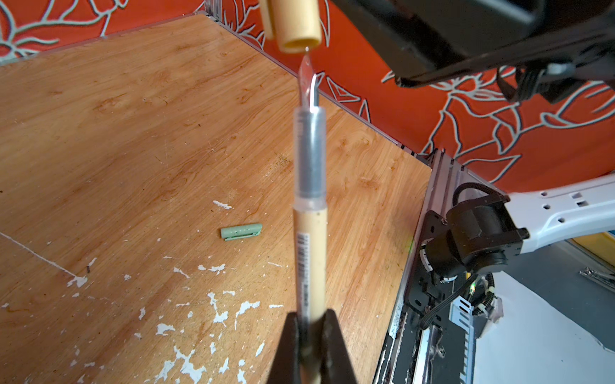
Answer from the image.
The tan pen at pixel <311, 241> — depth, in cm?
8.0
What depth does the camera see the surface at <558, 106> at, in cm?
46.1
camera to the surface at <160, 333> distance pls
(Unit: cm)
26.5
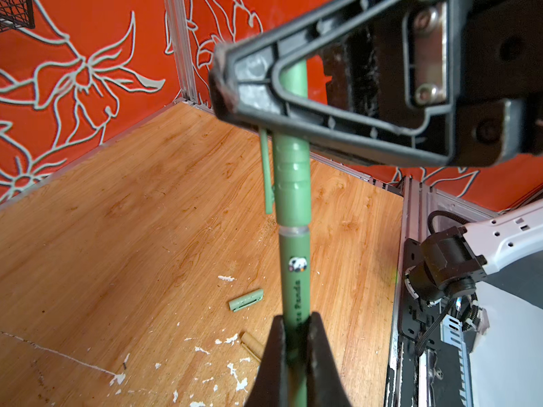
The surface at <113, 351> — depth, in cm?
34.6
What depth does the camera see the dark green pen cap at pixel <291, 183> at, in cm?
7.4
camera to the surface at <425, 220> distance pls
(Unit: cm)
53.9
